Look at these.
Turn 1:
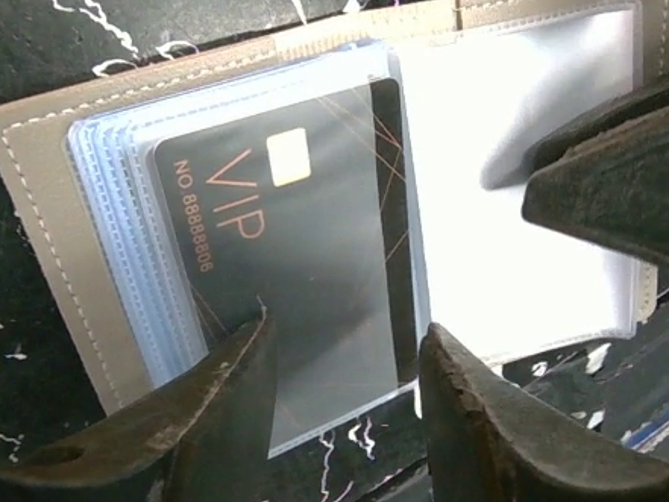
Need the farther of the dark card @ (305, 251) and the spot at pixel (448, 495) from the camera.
The dark card @ (305, 251).

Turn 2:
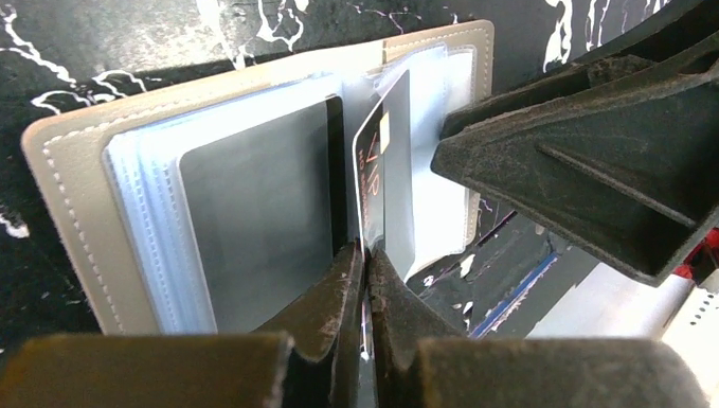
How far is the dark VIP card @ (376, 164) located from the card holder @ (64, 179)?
8.6 cm.

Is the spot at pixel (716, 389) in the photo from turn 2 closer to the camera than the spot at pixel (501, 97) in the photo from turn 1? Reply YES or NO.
NO.

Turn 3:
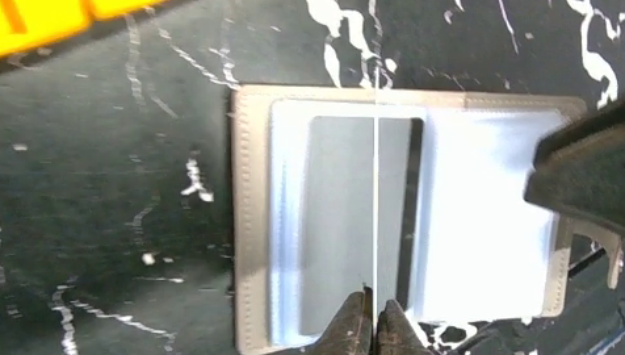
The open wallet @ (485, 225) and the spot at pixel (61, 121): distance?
17.0 cm.

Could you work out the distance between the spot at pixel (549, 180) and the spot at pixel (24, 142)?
16.9 cm.

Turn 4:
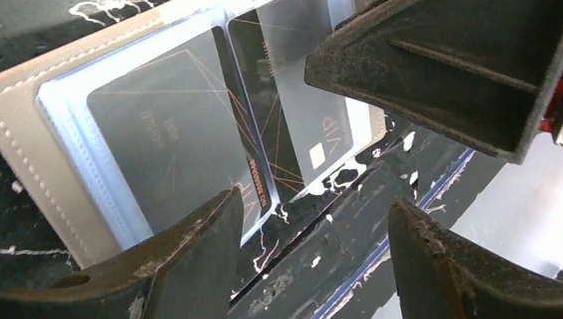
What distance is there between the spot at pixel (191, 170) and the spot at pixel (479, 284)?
12.1 cm.

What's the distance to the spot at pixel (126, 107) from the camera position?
14.6 cm.

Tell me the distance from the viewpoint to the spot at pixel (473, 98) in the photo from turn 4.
13.6 cm.

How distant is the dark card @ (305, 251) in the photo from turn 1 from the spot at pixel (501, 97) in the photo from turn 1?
6.0 cm.

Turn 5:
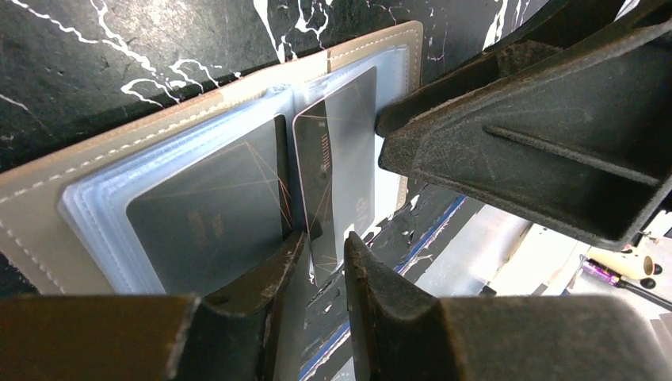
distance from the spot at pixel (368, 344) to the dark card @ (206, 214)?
7.3 cm.

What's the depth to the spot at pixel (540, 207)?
11.5 cm.

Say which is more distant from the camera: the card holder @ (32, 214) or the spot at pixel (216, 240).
The spot at pixel (216, 240).

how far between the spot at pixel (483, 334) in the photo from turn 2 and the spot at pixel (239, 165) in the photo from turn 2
20.7 cm.

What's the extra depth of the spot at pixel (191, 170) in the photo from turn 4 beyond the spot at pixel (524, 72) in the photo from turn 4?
5.0 cm.

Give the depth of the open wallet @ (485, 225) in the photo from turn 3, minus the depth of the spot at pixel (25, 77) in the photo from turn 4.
11.6 cm.

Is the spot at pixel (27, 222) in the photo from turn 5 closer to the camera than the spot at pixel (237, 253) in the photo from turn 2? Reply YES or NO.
YES.

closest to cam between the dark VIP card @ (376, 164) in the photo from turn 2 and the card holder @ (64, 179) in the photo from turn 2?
The card holder.

